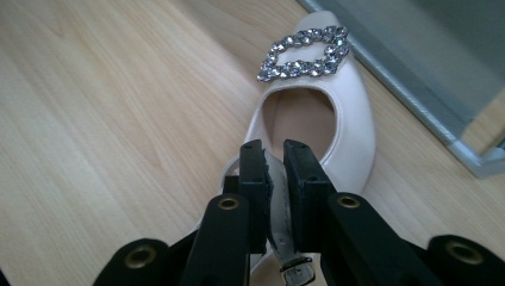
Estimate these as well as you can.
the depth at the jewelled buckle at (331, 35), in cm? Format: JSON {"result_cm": 17.6}
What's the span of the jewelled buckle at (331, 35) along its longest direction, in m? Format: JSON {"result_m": 0.054}
